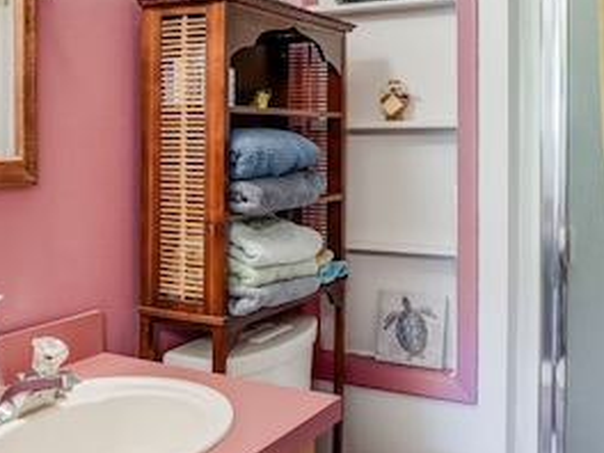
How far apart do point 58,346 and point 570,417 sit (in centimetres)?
153

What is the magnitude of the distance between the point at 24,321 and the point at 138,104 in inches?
21.1

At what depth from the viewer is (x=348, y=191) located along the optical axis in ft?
7.92

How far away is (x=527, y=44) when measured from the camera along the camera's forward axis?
218 cm

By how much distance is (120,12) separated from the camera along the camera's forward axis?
5.31 ft

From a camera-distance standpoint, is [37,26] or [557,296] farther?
[557,296]

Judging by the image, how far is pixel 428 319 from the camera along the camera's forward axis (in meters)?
2.30

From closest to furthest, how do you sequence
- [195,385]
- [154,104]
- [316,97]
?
[195,385] < [154,104] < [316,97]

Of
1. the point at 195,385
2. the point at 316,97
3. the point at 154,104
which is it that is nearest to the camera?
the point at 195,385

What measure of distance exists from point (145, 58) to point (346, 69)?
30.9 inches

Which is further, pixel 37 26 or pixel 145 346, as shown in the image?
pixel 145 346

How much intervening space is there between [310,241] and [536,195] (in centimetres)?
75

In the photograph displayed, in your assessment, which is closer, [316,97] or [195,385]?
[195,385]

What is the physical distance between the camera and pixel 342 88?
2.06m

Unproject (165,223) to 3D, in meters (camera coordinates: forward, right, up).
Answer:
(1.67, -0.30, 0.01)

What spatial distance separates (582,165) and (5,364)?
1591 millimetres

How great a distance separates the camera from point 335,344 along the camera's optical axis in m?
2.19

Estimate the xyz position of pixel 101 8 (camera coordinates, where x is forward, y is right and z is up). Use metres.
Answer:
(1.57, -0.43, 0.47)

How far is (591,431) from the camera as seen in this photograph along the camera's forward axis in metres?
2.23

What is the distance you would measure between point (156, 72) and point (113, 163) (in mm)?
223

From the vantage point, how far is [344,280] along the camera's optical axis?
6.87 ft

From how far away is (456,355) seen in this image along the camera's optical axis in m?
2.18

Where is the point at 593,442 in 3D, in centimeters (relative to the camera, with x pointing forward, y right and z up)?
(223, 82, -60)
